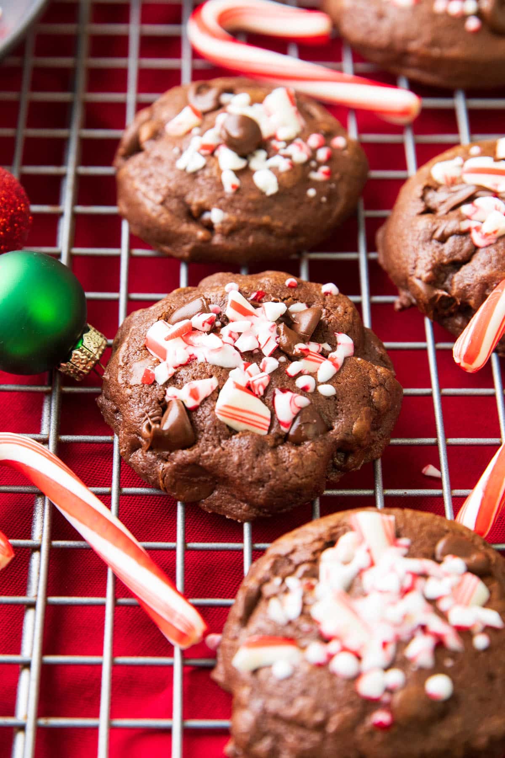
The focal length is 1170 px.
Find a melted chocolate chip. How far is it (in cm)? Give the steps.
Position in the image: (448, 197)
Edge pixels: (426, 204), (476, 189)
Size in pixels = √((476 − 426)² + (204 − 189)²) = 52 px
Physical size ≈ 1.3 cm
Depth = focal length × physical size / size in pixels = 1170 × 1.3 / 52 = 29.2 cm
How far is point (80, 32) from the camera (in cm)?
34.7
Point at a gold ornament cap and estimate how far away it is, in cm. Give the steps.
Position in the image: (85, 354)
Edge pixels: (70, 376), (99, 332)
Size in pixels = √((99 − 70)² + (376 − 332)²) = 53 px
Physical size ≈ 1.3 cm
Depth = focal length × physical size / size in pixels = 1170 × 1.3 / 53 = 28.7 cm
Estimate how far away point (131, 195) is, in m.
0.309
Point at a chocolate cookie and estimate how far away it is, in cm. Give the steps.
Position in the image: (248, 392)
Edge pixels: (98, 401), (398, 387)
Size in pixels = √((398 − 98)² + (401 − 387)²) = 300 px
Physical size ≈ 7.0 cm
Depth = focal length × physical size / size in pixels = 1170 × 7.0 / 300 = 27.3 cm
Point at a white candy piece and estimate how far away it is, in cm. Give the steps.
Position in the image: (265, 653)
Edge pixels: (232, 659), (297, 648)
Size in pixels = √((297 − 232)² + (659 − 648)²) = 66 px
Physical size ≈ 1.4 cm
Depth = focal length × physical size / size in pixels = 1170 × 1.4 / 66 = 24.8 cm
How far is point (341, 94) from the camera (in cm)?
32.9
